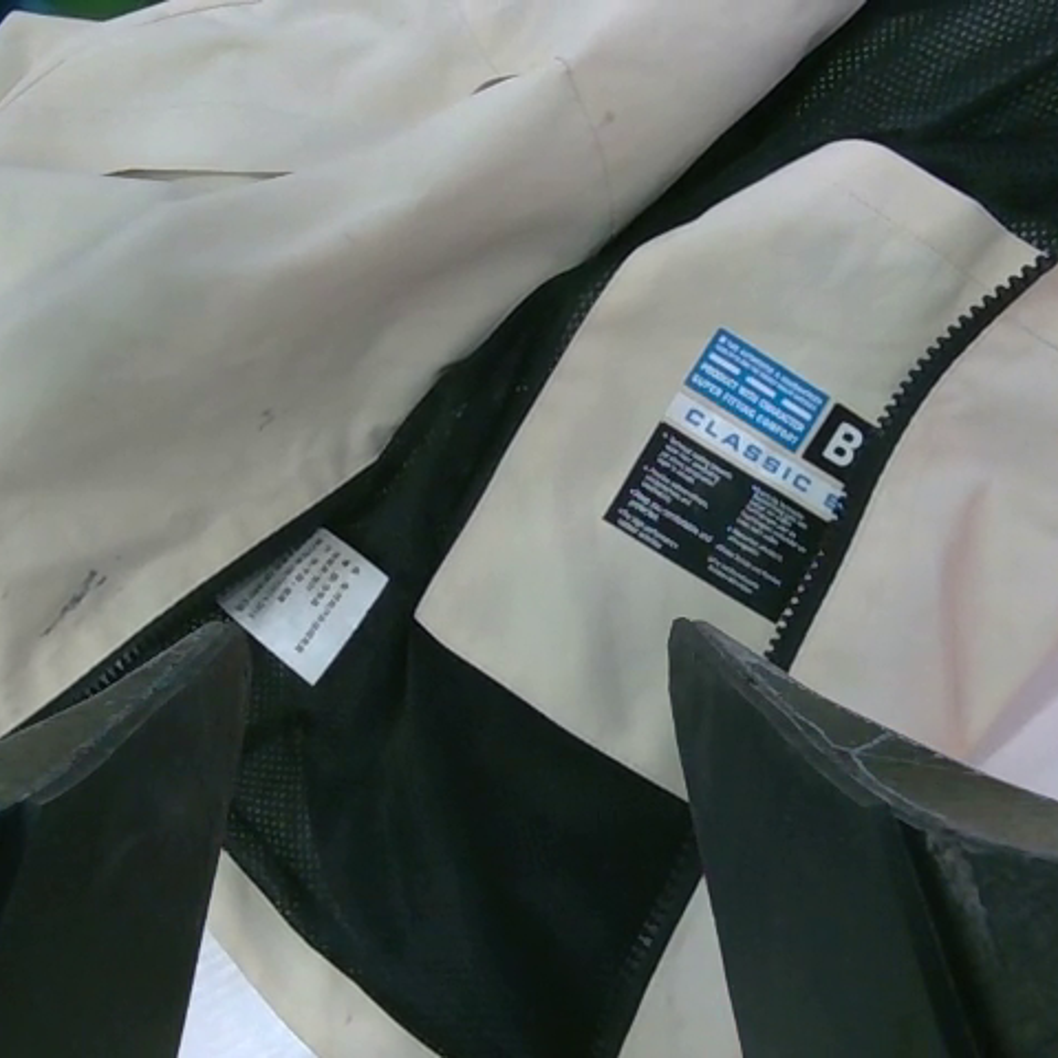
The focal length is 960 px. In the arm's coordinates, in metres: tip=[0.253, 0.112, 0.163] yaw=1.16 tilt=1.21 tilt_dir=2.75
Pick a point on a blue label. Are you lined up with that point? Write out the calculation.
Blue label: at (739, 380)
Going straight down, the gripper lands at: (489, 734)
Error right in the picture ≈ 0.074 m
Error up in the picture ≈ 0.096 m
Picture right, in the arm's axes = (cos(yaw), sin(yaw)) = (cos(1.16), sin(1.16)) = (0.399, 0.917)
Picture up, in the arm's axes = (-sin(yaw), cos(yaw)) = (-0.917, 0.399)
Move = error right × picture right + error up × picture up = 0.074 × (0.399, 0.917) + 0.096 × (-0.917, 0.399) = (-0.059, 0.106) m
New position = tip + move = (0.253, 0.112) + (-0.059, 0.106) = (0.194, 0.218) m
Distance to move = √((-0.059)² + 0.106²) = 0.121 m
Lined up (within 0.02 m)? 0.121 ≥ 0.02, so no
